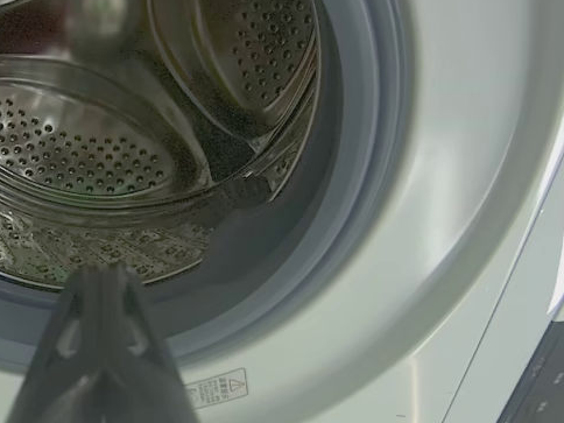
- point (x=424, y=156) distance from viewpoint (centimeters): 34.0
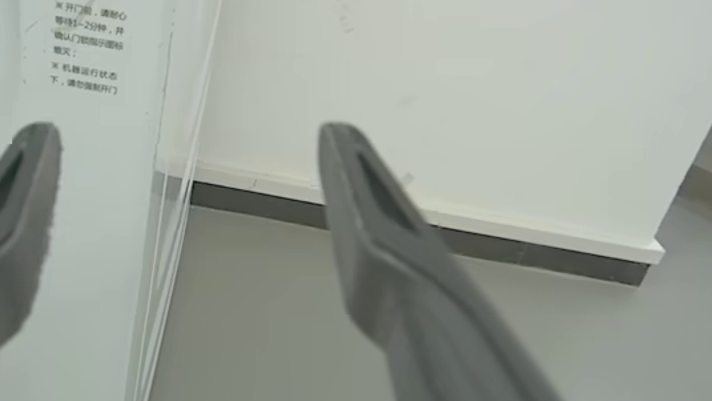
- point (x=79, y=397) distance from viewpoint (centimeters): 36.8
